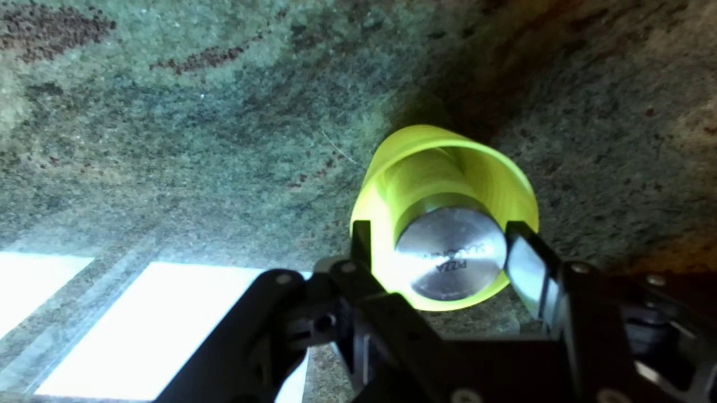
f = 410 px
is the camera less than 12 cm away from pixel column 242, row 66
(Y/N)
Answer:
N
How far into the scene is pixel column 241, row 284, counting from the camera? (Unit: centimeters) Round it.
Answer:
Pixel column 241, row 284 sits about 28 cm away.
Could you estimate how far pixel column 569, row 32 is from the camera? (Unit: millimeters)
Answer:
Roughly 216 mm.
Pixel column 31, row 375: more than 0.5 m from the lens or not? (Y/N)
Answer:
N
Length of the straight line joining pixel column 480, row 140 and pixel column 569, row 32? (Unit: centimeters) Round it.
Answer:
About 7 cm.
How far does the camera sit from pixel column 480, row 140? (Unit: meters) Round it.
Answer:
About 0.24 m from the camera.
